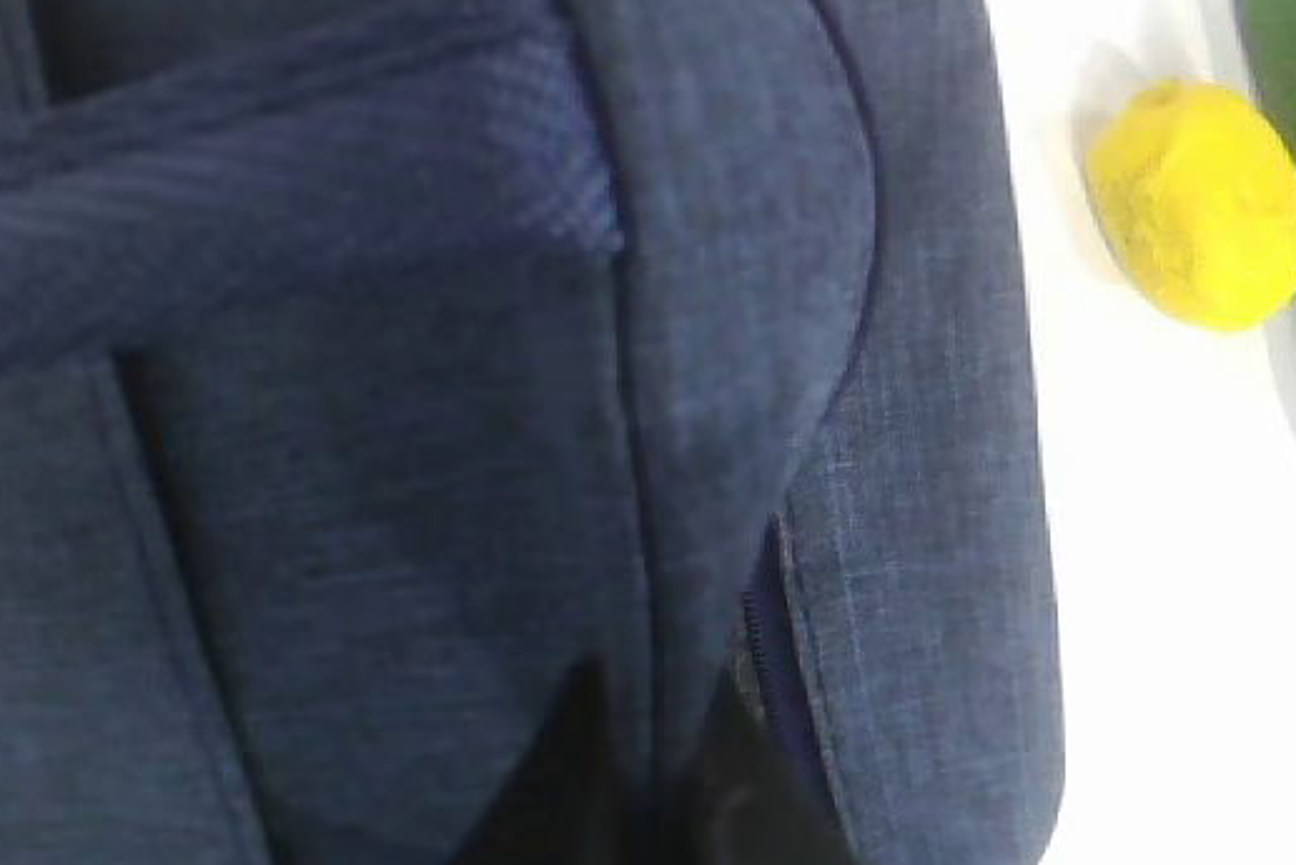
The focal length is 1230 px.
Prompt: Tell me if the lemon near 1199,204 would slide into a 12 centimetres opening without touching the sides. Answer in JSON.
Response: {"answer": true}

